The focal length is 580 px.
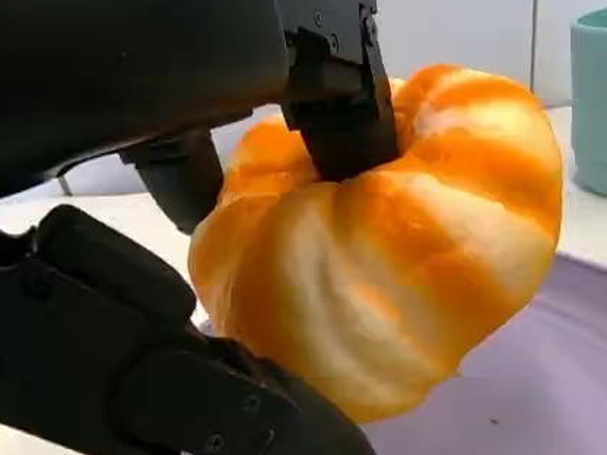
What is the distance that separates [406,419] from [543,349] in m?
0.064

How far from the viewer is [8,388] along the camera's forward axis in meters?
0.078

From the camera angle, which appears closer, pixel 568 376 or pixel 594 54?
pixel 568 376

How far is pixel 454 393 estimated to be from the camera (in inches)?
8.71

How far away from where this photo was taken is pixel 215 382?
0.091m

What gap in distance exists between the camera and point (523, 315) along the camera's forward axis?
24.7 cm

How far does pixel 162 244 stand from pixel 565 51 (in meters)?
0.345

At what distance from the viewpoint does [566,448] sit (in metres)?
0.190

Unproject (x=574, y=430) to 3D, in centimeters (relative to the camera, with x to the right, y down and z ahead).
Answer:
(9.3, 7.0, 19.5)

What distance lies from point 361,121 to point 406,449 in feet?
0.396

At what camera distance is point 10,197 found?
501 millimetres

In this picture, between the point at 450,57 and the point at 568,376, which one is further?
the point at 450,57

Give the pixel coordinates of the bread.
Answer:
[399, 254]

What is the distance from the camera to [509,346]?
0.773ft

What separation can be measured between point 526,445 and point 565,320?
0.209 ft

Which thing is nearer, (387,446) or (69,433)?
(69,433)

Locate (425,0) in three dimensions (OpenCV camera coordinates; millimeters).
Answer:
(91, -170, 432)

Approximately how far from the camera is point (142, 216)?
424 mm
